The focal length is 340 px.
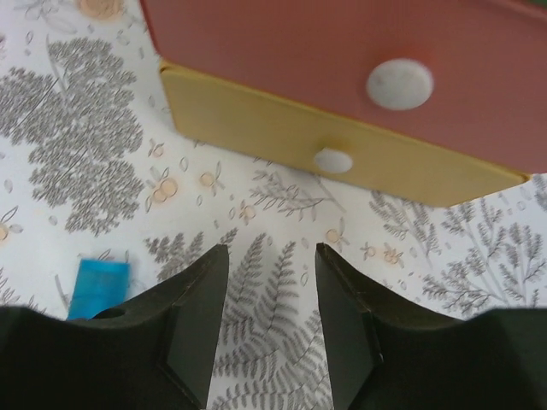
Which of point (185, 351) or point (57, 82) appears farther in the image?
point (57, 82)

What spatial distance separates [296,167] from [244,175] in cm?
3.4

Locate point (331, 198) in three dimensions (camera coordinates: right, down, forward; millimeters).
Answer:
(38, -7, 224)

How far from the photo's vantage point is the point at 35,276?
184mm

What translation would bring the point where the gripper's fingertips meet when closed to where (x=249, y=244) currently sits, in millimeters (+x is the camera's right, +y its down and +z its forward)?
(-13, 3, 59)

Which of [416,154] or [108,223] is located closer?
[416,154]

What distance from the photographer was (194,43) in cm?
12.7

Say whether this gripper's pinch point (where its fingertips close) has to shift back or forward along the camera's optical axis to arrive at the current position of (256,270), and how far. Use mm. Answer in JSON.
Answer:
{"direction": "forward", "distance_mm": 56}

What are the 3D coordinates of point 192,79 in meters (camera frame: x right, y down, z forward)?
(-0.036, -0.057, 0.148)

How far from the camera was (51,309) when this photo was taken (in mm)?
182

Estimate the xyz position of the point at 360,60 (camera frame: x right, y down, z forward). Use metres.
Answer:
(0.030, -0.052, 0.117)

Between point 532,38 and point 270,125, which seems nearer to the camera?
point 532,38

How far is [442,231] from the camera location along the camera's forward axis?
232mm

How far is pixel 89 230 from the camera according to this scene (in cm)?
19.4

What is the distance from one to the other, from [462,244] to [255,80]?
0.184m

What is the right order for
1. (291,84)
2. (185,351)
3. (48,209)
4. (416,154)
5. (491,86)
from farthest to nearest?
1. (48,209)
2. (416,154)
3. (291,84)
4. (491,86)
5. (185,351)

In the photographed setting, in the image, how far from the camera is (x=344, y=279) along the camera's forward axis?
0.100 metres

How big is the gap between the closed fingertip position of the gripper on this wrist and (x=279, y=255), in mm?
61

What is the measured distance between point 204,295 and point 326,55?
0.299 feet

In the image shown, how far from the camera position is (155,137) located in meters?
0.213

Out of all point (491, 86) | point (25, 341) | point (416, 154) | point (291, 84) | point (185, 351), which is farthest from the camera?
point (416, 154)

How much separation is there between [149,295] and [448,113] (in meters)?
0.127

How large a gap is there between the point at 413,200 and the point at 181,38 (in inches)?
6.90

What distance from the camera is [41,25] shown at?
21.7cm

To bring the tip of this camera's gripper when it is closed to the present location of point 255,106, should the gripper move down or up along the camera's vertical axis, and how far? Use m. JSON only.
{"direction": "up", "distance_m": 0.068}

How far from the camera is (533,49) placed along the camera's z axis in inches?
3.82

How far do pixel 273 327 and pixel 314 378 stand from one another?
3.8 cm
